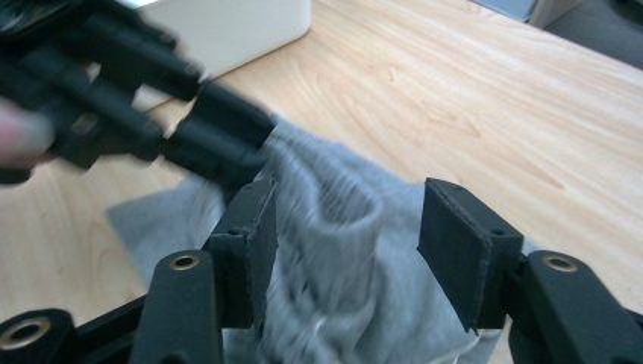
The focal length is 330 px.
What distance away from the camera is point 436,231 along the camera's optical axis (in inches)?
3.69

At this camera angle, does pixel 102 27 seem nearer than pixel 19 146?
No

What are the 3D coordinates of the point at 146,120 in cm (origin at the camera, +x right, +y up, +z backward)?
(-6.8, 2.4, -12.8)

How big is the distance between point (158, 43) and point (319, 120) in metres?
0.156

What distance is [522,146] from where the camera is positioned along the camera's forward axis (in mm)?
270

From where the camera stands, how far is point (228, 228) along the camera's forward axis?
73 mm

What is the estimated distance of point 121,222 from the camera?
21.3 centimetres

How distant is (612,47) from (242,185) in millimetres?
1732

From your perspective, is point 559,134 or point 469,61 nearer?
point 559,134

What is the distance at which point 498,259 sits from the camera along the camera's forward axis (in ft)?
0.233

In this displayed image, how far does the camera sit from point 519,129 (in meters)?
0.281

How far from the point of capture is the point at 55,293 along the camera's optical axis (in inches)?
8.41

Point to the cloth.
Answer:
(342, 220)

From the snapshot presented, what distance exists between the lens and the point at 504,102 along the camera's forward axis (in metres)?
0.301

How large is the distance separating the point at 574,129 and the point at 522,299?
0.928 feet

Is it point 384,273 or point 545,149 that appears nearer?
point 384,273

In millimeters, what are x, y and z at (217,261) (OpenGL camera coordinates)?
(-22, -17, -71)

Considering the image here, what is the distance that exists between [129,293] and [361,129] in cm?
21.2
